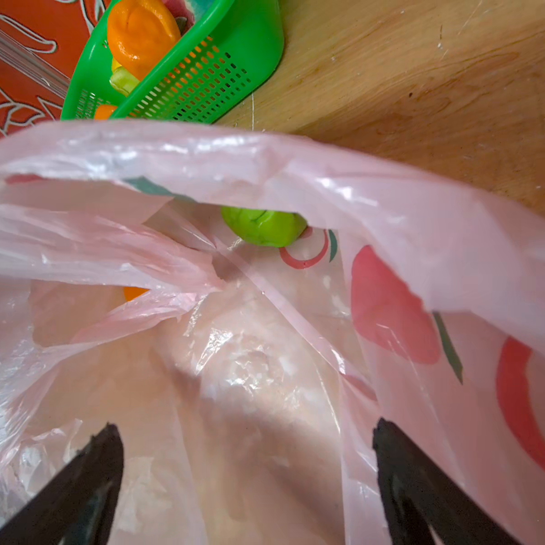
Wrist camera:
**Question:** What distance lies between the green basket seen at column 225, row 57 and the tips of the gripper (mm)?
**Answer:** roughly 299 millimeters

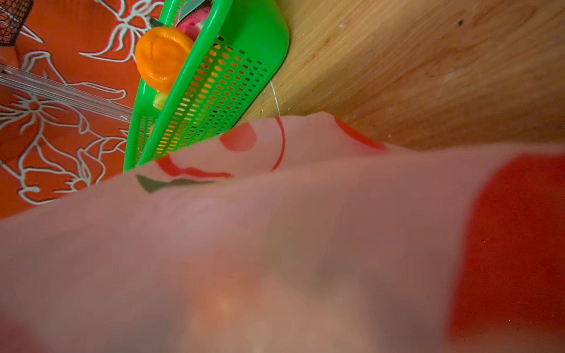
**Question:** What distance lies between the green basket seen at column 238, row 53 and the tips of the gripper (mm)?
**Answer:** roughly 190 millimeters

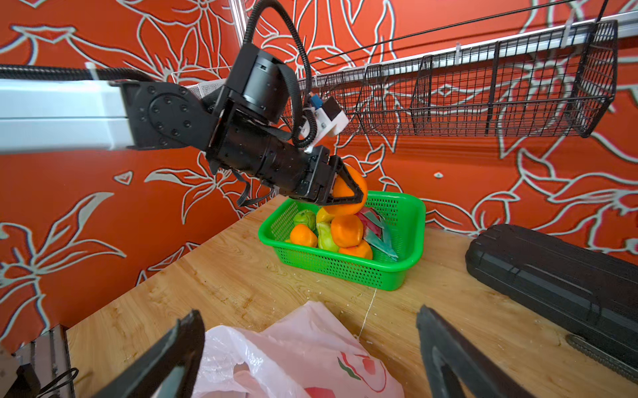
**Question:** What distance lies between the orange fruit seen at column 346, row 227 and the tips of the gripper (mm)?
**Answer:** roughly 401 millimeters

